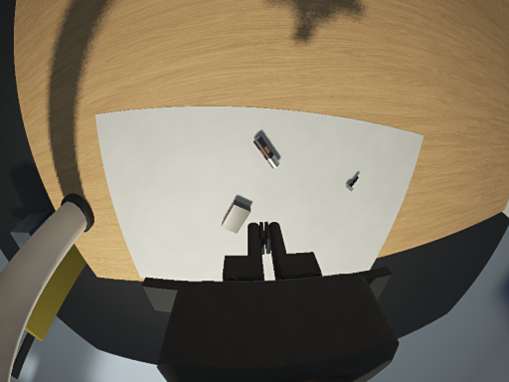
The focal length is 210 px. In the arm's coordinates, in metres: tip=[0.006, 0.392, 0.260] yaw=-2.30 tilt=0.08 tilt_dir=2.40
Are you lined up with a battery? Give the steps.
Battery: at (266, 152)
Going straight down, the gripper lands at: (254, 147)
Offset right in the picture ≈ 0.017 m
Offset up in the picture ≈ -0.004 m
Picture right, in the arm's axes = (cos(yaw), sin(yaw)) = (cos(-2.30), sin(-2.30)) = (-0.666, -0.746)
Picture up, in the arm's axes = (-sin(yaw), cos(yaw)) = (0.746, -0.666)
Move = offset right * picture right + offset up * picture up = 0.017 * (-0.666, -0.746) + (-0.004) * (0.746, -0.666) = (-0.014, -0.010) m
New position = tip + move = (0.006, 0.392) + (-0.014, -0.010) = (-0.008, 0.382) m
Distance to move = sqrt((-0.014)^2 + (-0.010)^2) = 0.017 m
Lined up (within 0.02 m)? 0.017 < 0.02, so yes
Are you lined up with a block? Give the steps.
Block: at (236, 217)
Going straight down, the gripper lands at: (254, 147)
Offset right in the picture ≈ -0.031 m
Offset up in the picture ≈ -0.112 m
Picture right, in the arm's axes = (cos(yaw), sin(yaw)) = (cos(-2.30), sin(-2.30)) = (-0.666, -0.746)
Picture up, in the arm's axes = (-sin(yaw), cos(yaw)) = (0.746, -0.666)
Move = offset right * picture right + offset up * picture up = -0.031 * (-0.666, -0.746) + (-0.112) * (0.746, -0.666) = (-0.063, 0.098) m
New position = tip + move = (0.006, 0.392) + (-0.063, 0.098) = (-0.057, 0.490) m
Distance to move = sqrt((-0.063)^2 + 0.098^2) = 0.117 m
Lined up (within 0.02 m)? 0.117 >= 0.02, so no
